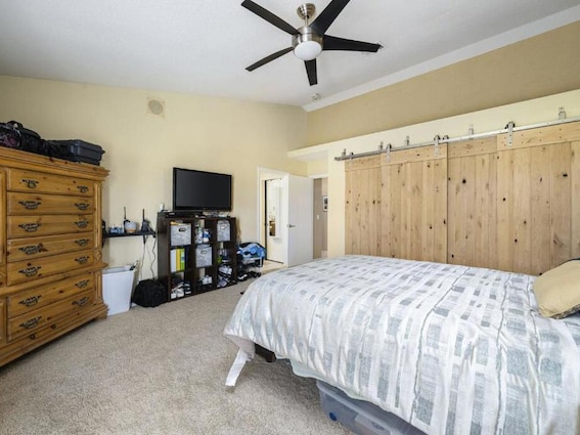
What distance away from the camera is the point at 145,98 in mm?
3401

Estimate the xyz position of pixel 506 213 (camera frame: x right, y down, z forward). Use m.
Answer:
(2.30, -0.04, 2.77)

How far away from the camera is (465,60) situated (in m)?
3.20

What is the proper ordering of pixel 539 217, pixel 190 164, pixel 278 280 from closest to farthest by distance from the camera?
pixel 278 280 < pixel 539 217 < pixel 190 164

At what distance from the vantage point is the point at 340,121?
457 centimetres

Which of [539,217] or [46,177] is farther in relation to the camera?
[539,217]

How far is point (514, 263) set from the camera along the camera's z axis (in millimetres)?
2735

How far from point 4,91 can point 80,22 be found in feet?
4.46

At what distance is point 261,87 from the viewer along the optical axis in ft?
12.3

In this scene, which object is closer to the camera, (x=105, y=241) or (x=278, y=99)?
(x=105, y=241)

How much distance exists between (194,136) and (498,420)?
4086 mm

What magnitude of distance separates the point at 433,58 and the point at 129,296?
4714 millimetres

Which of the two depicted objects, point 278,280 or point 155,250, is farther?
point 155,250

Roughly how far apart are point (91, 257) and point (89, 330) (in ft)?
2.30

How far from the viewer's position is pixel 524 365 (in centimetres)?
88

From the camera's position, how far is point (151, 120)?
11.4 ft

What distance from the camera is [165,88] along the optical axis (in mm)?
3436

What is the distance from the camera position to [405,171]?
3432 mm

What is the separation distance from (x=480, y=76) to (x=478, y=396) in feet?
11.7

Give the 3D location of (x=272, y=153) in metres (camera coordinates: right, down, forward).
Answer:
(-0.32, -1.18, 4.78)

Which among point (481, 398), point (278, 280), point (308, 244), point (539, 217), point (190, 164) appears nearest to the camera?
point (481, 398)

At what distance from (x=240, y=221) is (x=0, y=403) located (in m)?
3.17

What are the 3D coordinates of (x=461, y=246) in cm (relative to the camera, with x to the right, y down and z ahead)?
(201, 34, 305)
